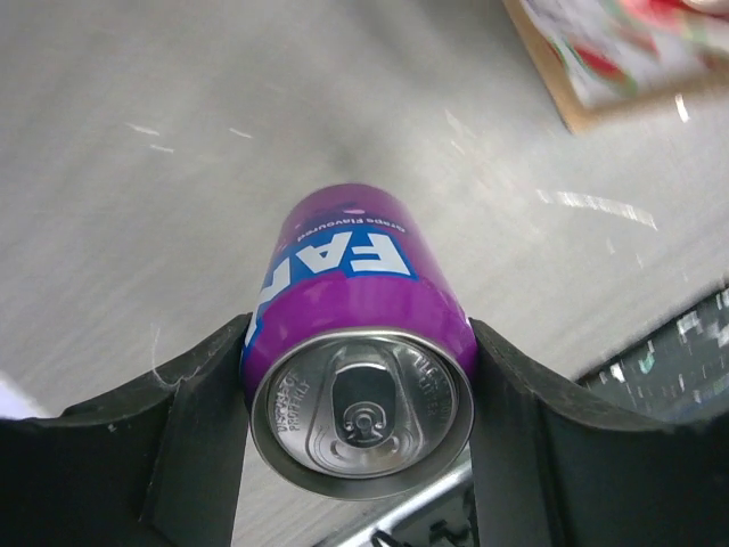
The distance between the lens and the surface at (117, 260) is 0.33 meters.
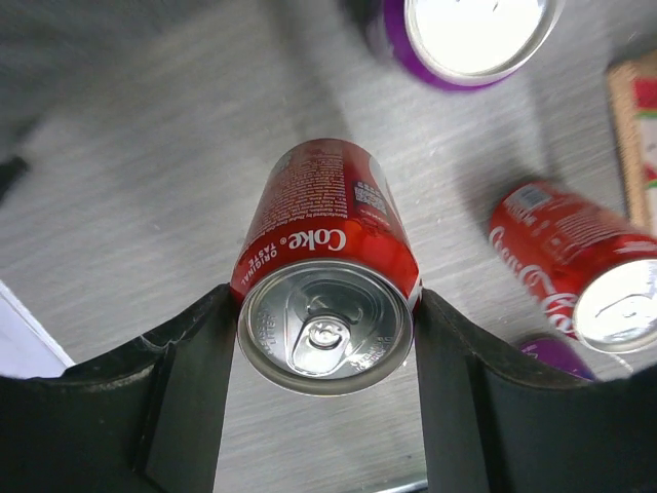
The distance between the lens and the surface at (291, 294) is 0.12 meters.
